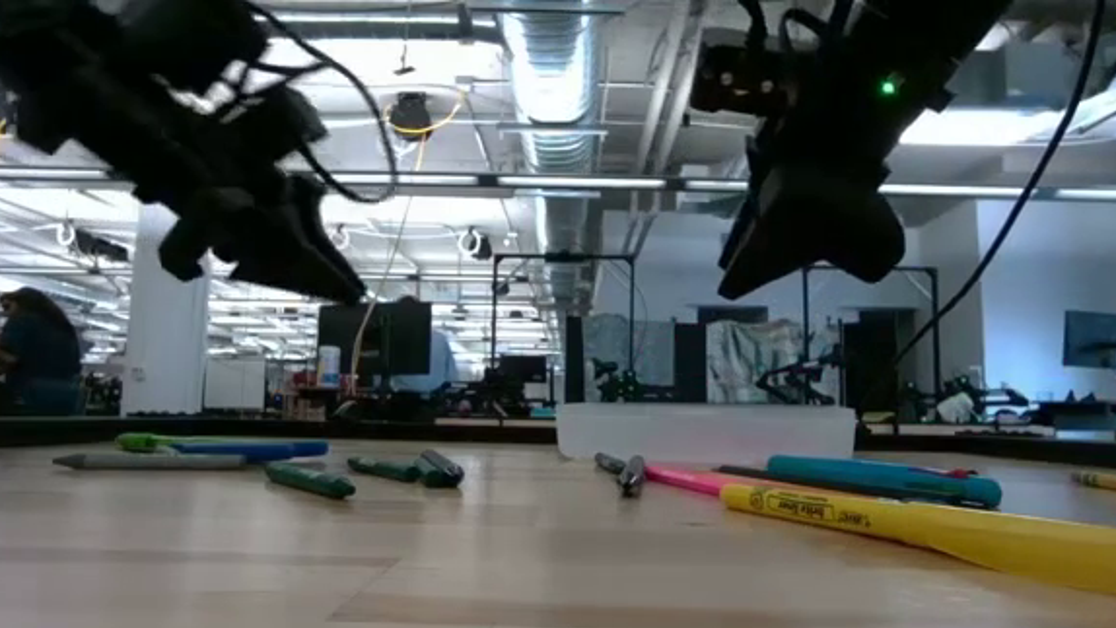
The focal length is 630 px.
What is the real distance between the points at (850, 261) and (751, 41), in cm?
10.4
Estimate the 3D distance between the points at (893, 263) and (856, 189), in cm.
3.5
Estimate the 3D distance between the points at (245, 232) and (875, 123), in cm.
35.3
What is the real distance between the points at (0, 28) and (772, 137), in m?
0.444
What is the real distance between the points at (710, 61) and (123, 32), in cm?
35.1
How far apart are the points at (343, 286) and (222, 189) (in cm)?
10.7
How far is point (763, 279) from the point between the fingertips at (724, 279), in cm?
3.7
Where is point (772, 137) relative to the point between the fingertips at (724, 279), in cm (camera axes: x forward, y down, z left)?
-2.9, -7.7, -2.0
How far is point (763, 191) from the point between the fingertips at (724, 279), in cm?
10.6
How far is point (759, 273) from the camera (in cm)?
35.3
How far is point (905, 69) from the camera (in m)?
0.280
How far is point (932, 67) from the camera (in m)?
0.279
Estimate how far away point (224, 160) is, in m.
0.388
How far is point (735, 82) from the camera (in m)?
0.284
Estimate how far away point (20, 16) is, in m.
0.364
